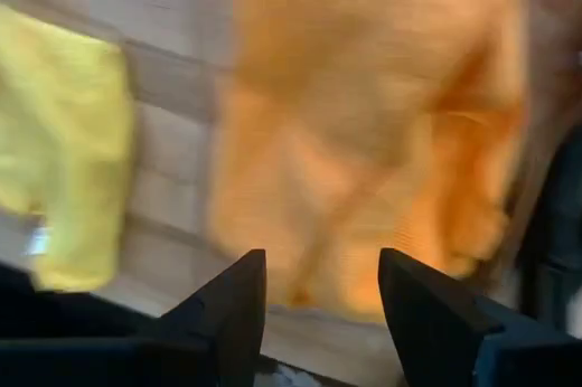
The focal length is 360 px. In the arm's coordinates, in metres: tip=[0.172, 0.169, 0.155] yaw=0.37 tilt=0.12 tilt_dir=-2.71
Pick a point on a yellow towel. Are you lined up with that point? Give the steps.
Yellow towel: at (31, 106)
Where the gripper would land: (334, 157)
Gap right in the picture: about -0.182 m
Gap up in the picture: about 0.033 m
Picture right, in the arm's axes = (cos(yaw), sin(yaw)) = (cos(0.37), sin(0.37)) = (0.932, 0.362)
Picture up, in the arm's axes = (-sin(yaw), cos(yaw)) = (-0.362, 0.932)
Move = gap right * picture right + gap up * picture up = -0.182 * (0.932, 0.362) + 0.033 * (-0.362, 0.932) = (-0.182, -0.035) m
New position = tip + move = (0.172, 0.169) + (-0.182, -0.035) = (-0.010, 0.134) m
Length of the move = sqrt((-0.182)^2 + (-0.035)^2) = 0.185 m
Lined up (within 0.02 m)? 0.185 >= 0.02, so no
